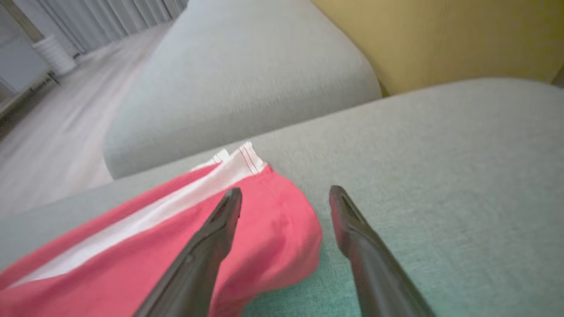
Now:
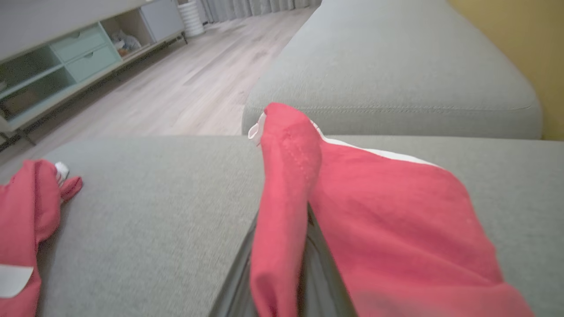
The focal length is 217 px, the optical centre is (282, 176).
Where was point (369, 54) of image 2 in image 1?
[214, 60]
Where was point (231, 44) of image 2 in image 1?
[110, 72]
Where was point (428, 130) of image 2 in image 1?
[282, 120]
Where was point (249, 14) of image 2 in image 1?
[124, 34]
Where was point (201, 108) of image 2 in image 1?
[89, 154]
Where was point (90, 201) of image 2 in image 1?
out of view
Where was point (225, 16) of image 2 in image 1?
[98, 43]
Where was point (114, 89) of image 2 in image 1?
out of view
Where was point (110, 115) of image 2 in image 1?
out of view
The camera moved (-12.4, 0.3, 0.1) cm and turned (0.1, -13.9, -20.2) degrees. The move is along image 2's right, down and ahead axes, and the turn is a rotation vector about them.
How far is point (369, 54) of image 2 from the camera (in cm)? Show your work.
Same point in image 1: (214, 60)
Lens distortion: small
Without the rotation = (214, 60) rotated by (-0.1, 13.9, 20.2) degrees = (310, 56)
Parallax in x = 310 - 369 = -59 px
Pixels from centre = 310 - 282 = 28 px
Depth = (focal length × move right - pixels from centre × move ahead) / parallax = (217 × (-12.4) - 28 × 0.1) / (-59) = (-2690.8 - 2.8) / (-59) = -2693.6 / (-59) = 45.7 cm
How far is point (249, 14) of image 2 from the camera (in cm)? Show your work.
Same point in image 1: (124, 34)
Lens distortion: too large to triangulate
Depth by eye ≈ 297.7 cm
